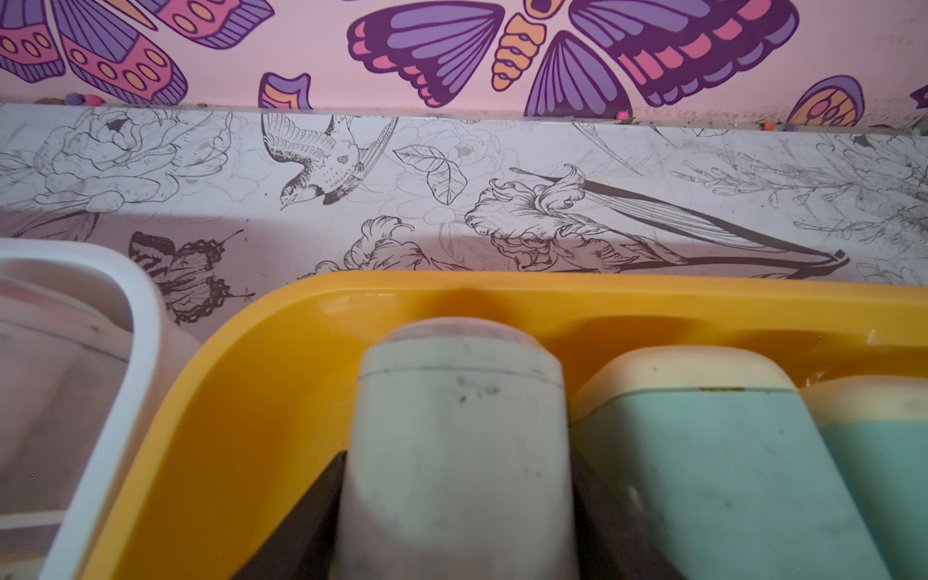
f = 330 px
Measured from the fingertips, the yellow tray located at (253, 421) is 0.081 m away.
